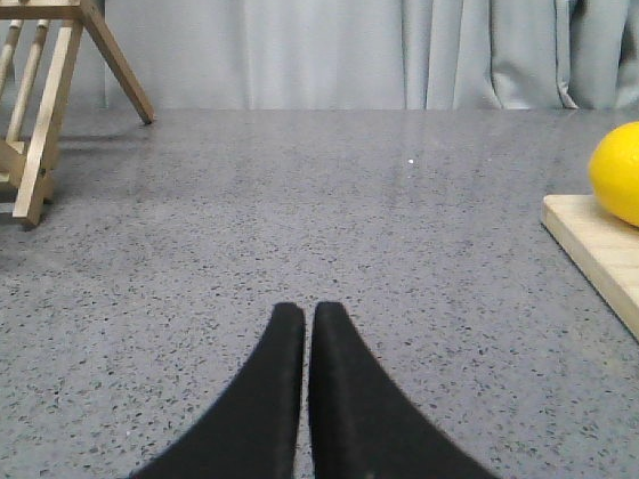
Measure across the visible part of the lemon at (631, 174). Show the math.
Physical size ≈ 6.0 cm
Edge pixels: (631, 122), (631, 225)
Size in the image = 225 − 122 = 103 px
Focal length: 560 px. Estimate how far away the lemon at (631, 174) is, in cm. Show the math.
Depth = focal length × physical size ÷ size in the image = 560 × 6.0 ÷ 103 = 32.6 cm
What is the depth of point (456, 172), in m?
0.487
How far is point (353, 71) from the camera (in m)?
0.686
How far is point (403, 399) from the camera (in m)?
0.079
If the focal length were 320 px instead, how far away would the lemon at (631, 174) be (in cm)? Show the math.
Depth = focal length × physical size ÷ size in the image = 320 × 6.0 ÷ 103 = 18.6 cm
